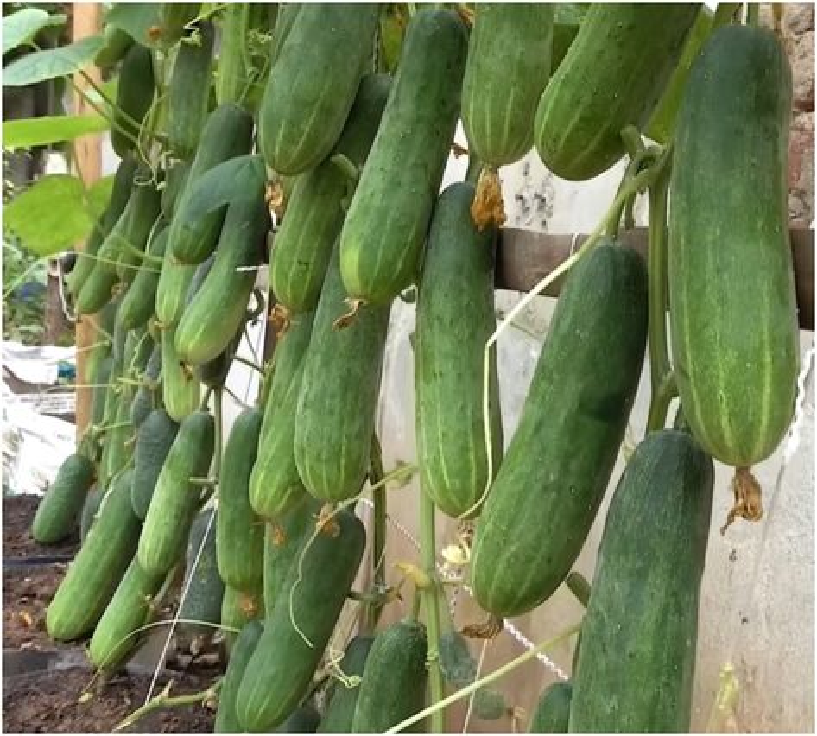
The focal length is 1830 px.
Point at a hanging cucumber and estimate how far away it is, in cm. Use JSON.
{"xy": [734, 254], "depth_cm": 68.0}
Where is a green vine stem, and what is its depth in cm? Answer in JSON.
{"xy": [657, 304], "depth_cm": 74.4}
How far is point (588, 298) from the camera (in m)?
0.744
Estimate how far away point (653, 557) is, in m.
0.699
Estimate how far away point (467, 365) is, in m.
0.830
